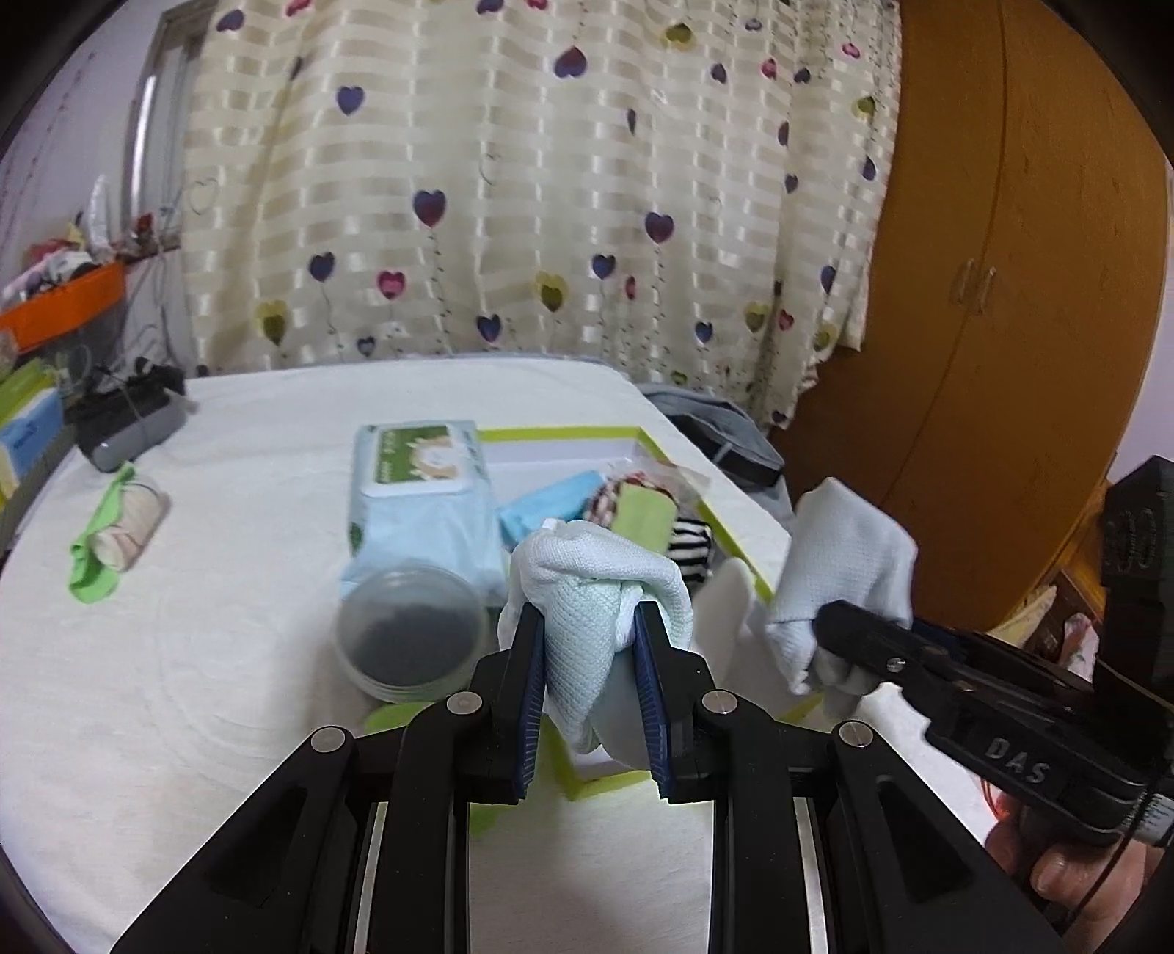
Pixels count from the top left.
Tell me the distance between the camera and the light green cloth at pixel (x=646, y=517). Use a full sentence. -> The distance from the camera to the light green cloth at pixel (x=646, y=517) is 27.6 cm.
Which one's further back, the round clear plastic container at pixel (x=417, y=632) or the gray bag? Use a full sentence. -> Of the pair the round clear plastic container at pixel (x=417, y=632) and the gray bag, the one farther out is the gray bag.
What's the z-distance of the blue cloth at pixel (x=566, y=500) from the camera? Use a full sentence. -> From the viewpoint of this photo, the blue cloth at pixel (x=566, y=500) is 29.6 cm away.
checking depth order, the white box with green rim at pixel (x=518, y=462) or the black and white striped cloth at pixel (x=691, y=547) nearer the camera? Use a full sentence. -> Of the two, the white box with green rim at pixel (x=518, y=462) and the black and white striped cloth at pixel (x=691, y=547), the one nearest the camera is the black and white striped cloth.
